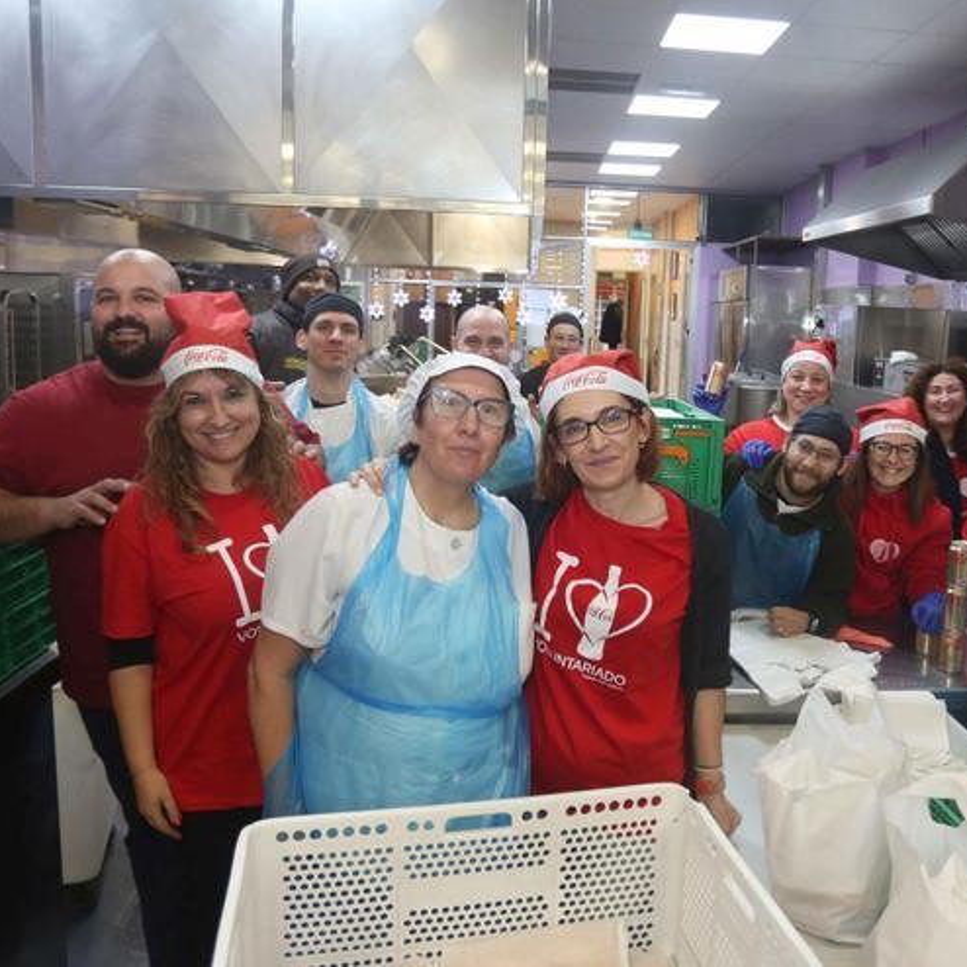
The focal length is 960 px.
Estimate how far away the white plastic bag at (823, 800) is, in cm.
104.3
